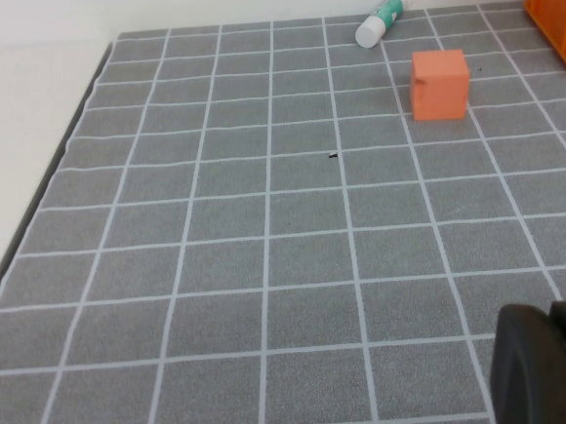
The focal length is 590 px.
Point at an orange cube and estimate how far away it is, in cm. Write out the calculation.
Position in the image: (439, 83)
Opposite edges: (440, 51), (440, 119)
Size in the image = 119 - 51 = 68 px
True size: about 5.0 cm
Distance = focal length * true size / size in the image = 590 * 5.0 / 68 = 43.4 cm
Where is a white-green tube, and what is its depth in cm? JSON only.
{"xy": [372, 29], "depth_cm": 52.9}
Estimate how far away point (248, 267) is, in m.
0.33
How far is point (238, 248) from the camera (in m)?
0.34
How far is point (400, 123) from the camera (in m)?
0.43
